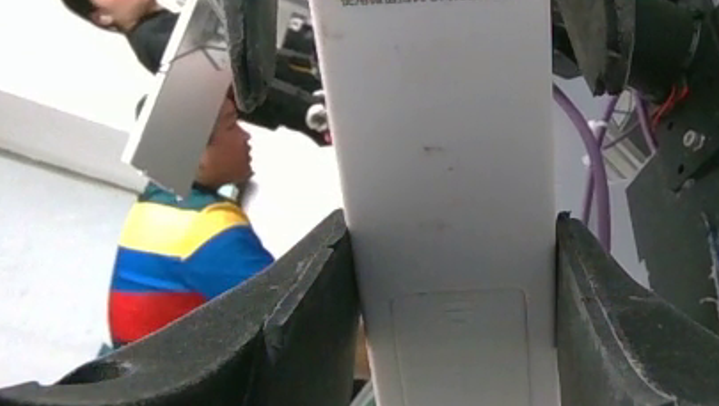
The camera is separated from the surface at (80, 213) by 134.6 inches.
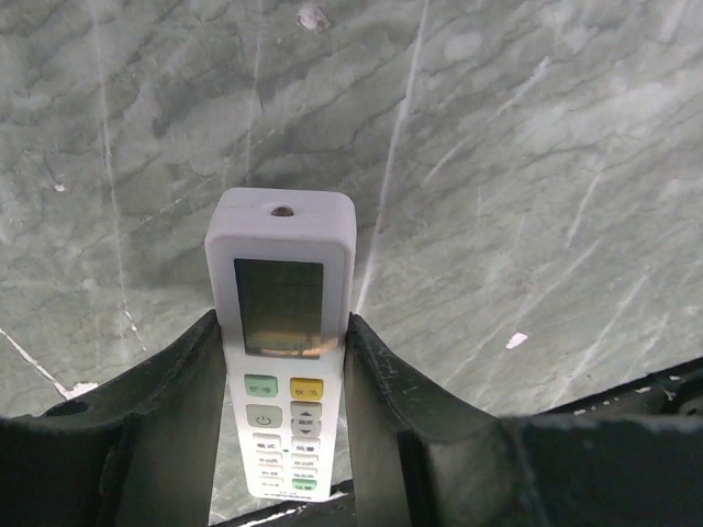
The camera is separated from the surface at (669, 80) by 5.9 inches.
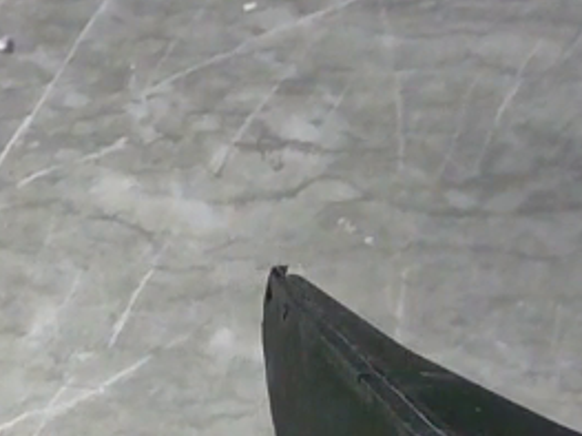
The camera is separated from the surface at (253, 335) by 13.2 inches.
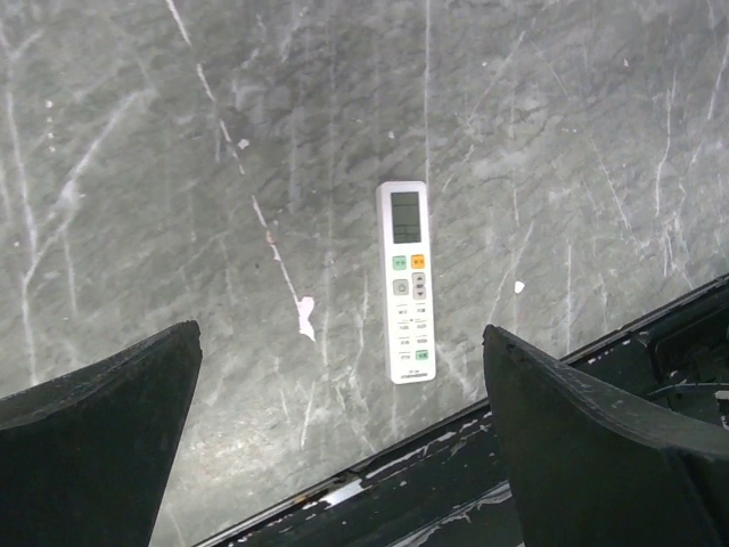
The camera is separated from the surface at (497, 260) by 15.8 inches.
